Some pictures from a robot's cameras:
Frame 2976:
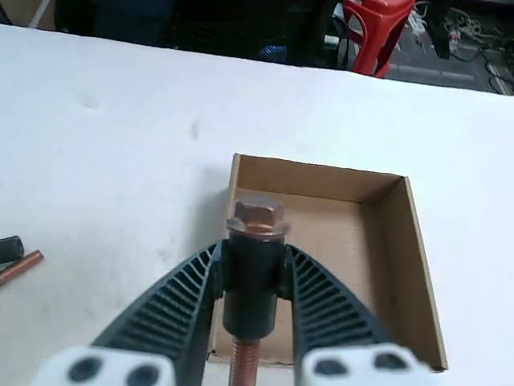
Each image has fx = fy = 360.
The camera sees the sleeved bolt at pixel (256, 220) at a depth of 0.118 metres.
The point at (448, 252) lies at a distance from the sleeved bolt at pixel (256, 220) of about 0.284 metres.
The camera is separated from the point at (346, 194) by 0.338 metres.
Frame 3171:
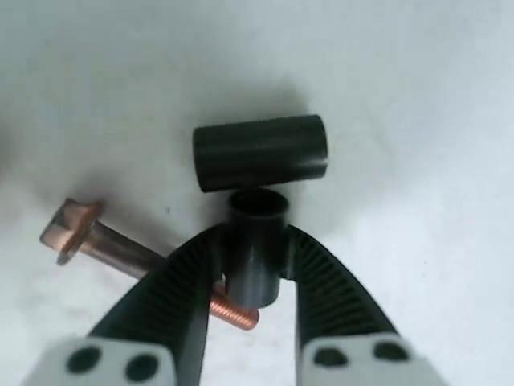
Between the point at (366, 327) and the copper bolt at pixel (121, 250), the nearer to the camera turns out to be the point at (366, 327).
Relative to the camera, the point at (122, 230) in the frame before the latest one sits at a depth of 0.300 metres.
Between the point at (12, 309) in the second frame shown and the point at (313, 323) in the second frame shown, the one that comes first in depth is the point at (313, 323) in the second frame shown.
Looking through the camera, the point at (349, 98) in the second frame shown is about 0.108 metres away.
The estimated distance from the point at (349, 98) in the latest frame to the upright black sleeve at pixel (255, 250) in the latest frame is 0.053 metres.
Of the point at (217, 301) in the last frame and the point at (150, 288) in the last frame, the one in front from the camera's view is the point at (150, 288) in the last frame.
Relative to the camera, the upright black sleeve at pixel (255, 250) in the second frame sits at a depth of 0.109 metres.
